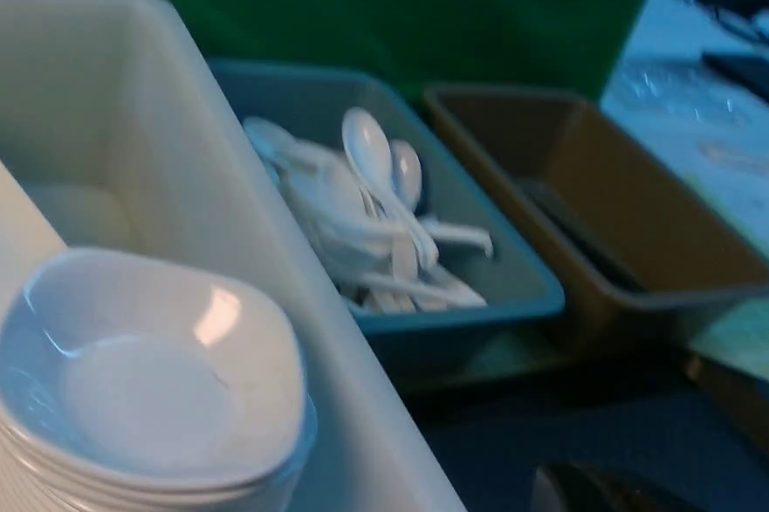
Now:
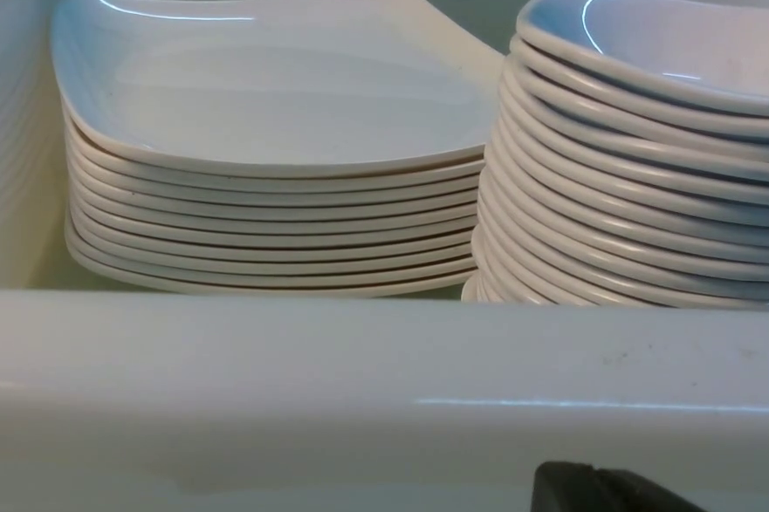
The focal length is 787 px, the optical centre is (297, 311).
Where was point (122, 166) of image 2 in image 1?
out of view
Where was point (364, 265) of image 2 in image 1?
out of view
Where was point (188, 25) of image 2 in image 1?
out of view
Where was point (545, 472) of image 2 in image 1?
on the gripper
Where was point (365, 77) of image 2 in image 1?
out of view
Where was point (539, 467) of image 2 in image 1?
on the gripper
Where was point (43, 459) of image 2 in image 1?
out of view
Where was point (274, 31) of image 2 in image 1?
out of view
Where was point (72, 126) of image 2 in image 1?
out of view
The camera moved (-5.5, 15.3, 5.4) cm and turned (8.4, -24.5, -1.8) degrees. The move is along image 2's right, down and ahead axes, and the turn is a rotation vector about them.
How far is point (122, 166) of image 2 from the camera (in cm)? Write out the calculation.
Match in image 1: out of view, so can't triangulate
Estimated depth ≈ 31.3 cm
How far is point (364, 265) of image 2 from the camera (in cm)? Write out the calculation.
Match in image 1: out of view, so can't triangulate
Estimated depth ≈ 34.1 cm
